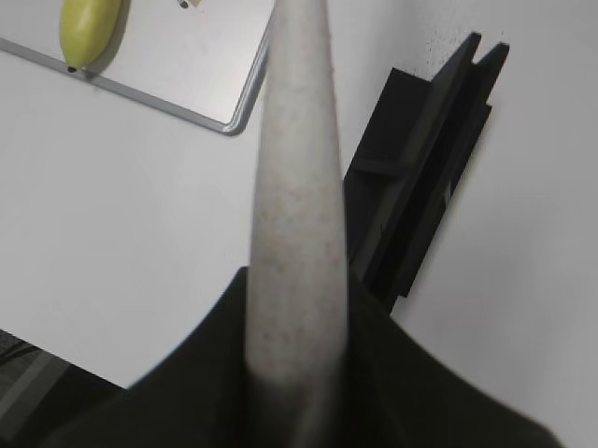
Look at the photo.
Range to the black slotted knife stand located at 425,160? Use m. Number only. 0.227
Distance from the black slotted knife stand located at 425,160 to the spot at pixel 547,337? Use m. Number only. 0.198
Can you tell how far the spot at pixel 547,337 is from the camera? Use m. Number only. 0.336
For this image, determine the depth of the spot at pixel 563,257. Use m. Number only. 0.332
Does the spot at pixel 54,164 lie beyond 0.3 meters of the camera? Yes.
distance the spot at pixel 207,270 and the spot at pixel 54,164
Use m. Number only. 0.151
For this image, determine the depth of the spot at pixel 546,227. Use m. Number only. 0.333
